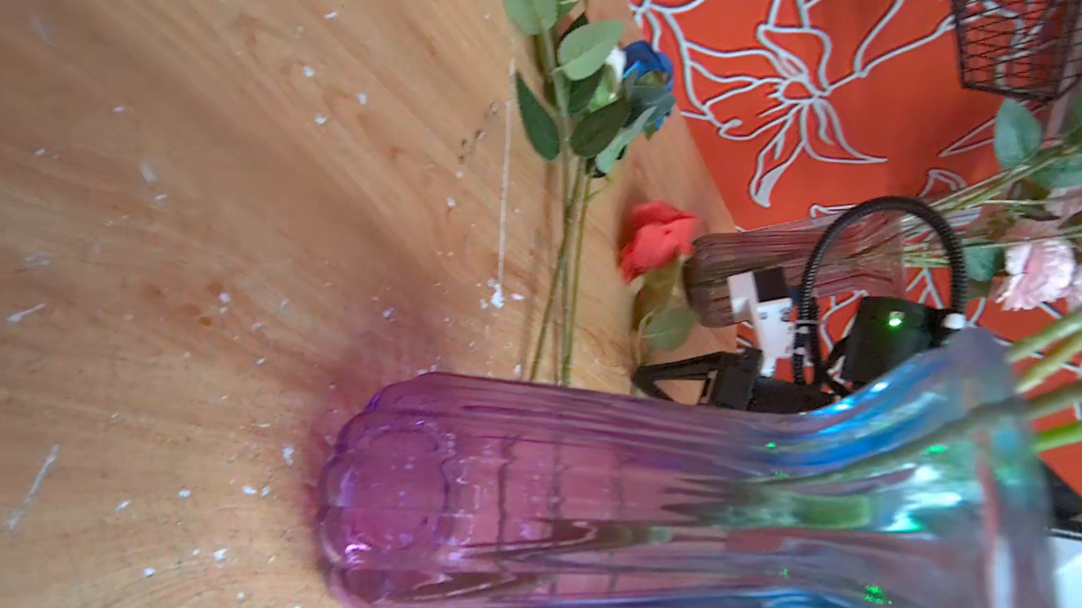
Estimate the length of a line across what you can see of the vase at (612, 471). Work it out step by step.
Actual size ≈ 20.3 cm
Endpoints: (354, 417), (1053, 565)
Size in the image = √((1053 - 354)² + (565 - 417)²) = 714 px
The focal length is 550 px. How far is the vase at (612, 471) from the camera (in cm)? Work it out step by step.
Depth = focal length · actual size / size in the image = 550 · 20.3 / 714 = 15.6 cm
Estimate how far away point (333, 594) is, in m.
0.208
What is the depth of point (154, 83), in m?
0.180
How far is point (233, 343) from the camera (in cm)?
19.5
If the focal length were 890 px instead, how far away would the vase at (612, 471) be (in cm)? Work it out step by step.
Depth = focal length · actual size / size in the image = 890 · 20.3 / 714 = 25.3 cm
